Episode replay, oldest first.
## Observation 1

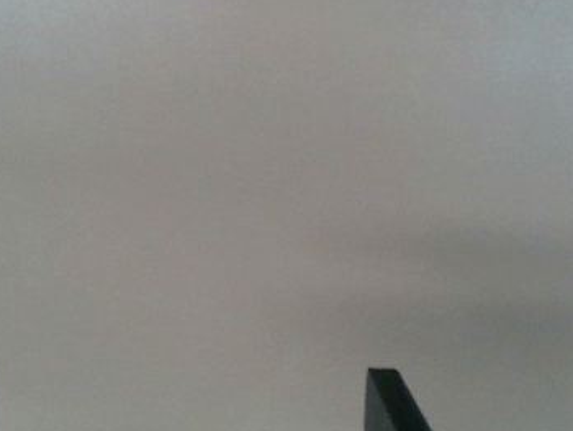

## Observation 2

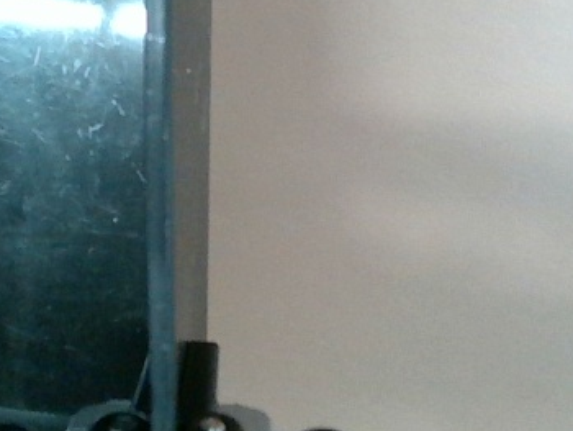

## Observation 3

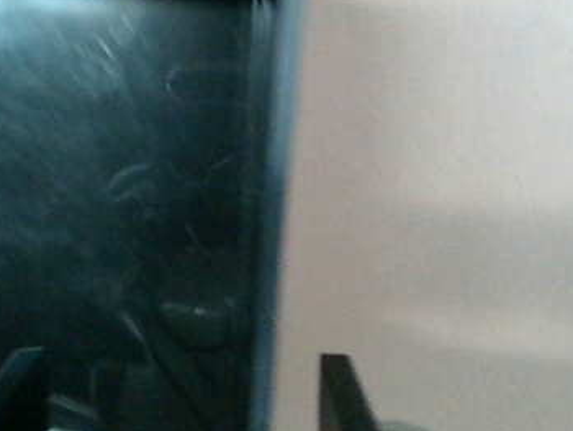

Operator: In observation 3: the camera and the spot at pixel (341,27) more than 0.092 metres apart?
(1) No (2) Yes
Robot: 2
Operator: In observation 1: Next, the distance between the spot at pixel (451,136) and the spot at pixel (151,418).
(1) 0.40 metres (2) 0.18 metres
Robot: 1
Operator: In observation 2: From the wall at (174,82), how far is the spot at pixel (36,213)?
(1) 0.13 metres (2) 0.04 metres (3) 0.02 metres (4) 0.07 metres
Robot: 1
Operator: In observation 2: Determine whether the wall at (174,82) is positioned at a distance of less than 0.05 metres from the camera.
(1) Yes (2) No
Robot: 2
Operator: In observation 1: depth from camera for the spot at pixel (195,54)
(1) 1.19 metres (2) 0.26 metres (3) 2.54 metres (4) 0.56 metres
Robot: 4
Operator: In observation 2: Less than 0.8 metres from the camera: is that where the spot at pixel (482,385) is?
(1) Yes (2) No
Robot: 1
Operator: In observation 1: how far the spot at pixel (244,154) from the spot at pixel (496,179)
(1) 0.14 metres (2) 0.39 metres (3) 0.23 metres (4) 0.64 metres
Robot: 3
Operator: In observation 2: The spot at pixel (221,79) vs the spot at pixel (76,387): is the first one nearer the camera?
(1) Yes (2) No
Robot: 2
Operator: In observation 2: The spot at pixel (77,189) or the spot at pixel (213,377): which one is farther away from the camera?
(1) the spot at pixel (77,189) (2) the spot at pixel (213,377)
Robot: 1
